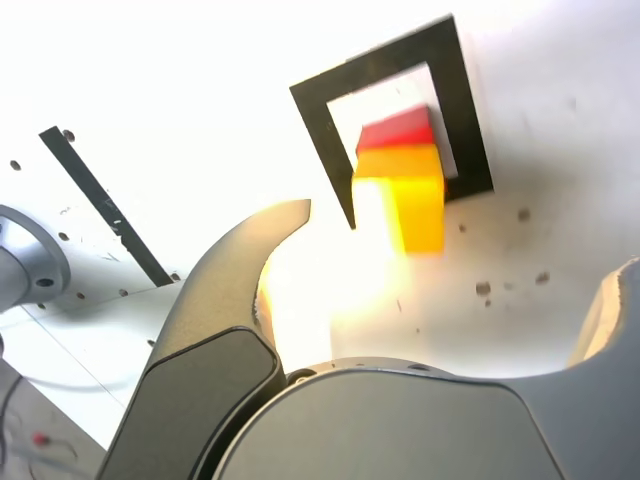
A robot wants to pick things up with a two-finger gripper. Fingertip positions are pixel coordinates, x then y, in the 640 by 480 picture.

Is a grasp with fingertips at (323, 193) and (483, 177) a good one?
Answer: Yes

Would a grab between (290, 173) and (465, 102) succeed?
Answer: No

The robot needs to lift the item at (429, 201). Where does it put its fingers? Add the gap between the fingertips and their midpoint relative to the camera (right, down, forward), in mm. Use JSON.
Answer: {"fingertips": [[341, 203], [466, 176]], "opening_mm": 63, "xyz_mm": [42, -25, 195]}

